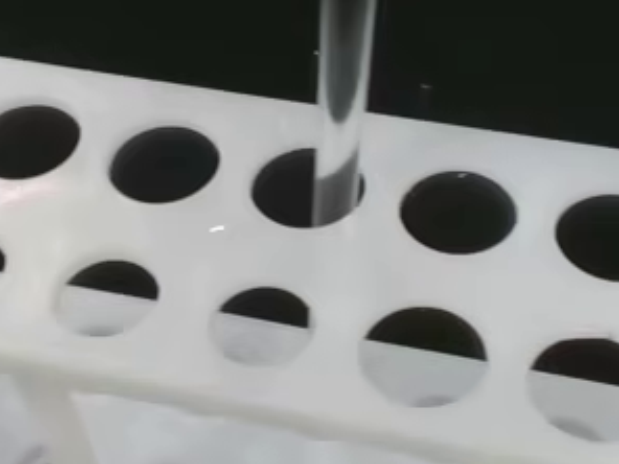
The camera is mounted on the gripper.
In this image, the depth of the spot at (459, 283) is roughly 224 millimeters.
The camera sees the spot at (576, 354) at a depth of 324 millimeters.
Between the spot at (588, 47) and the spot at (325, 128), the one lying at greater depth is the spot at (588, 47).
Measured from the camera, the spot at (536, 126) is 367 millimeters away.
Seen from the camera, the spot at (580, 88) lies at a depth of 375 millimeters.
The range from the camera to the spot at (471, 302) is 221 millimeters.
